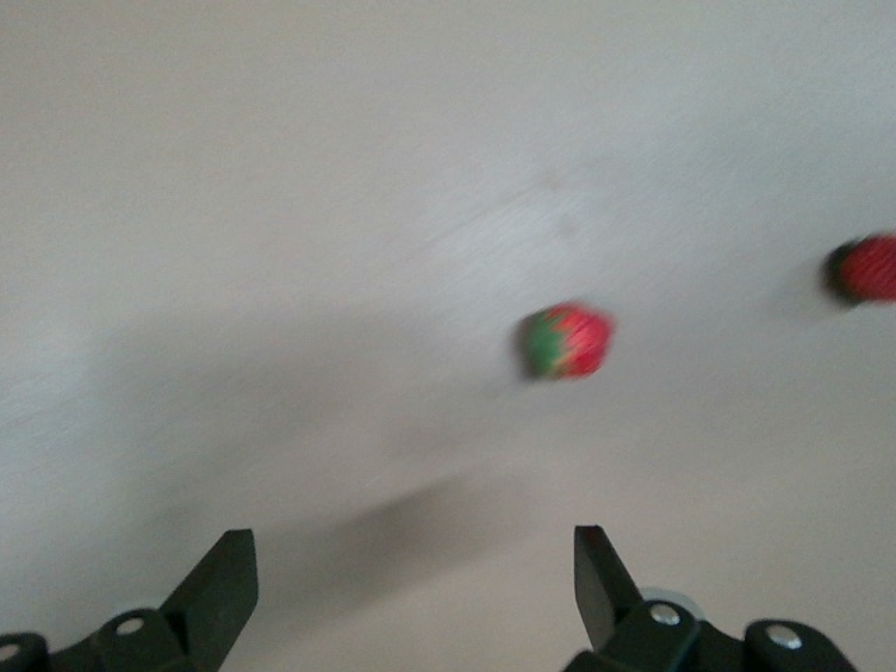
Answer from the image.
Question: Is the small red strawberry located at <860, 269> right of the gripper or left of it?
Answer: right

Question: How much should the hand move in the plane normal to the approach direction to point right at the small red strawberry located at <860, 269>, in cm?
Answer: 19.5 cm right and 8.1 cm up

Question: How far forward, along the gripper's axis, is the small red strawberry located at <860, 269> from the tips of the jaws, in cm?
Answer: around 8.5 cm

